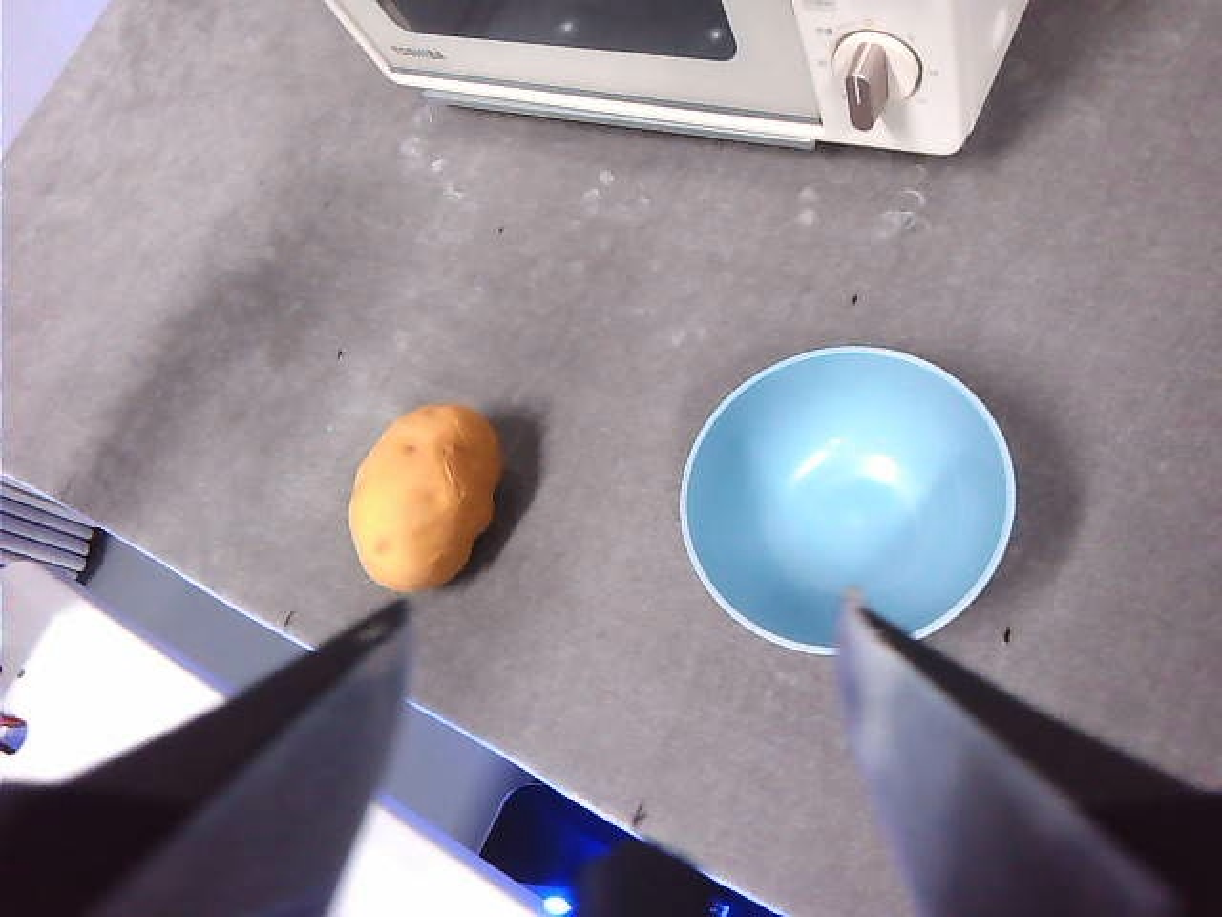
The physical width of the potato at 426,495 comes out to 6.7 cm.
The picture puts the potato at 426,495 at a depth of 39.0 cm.
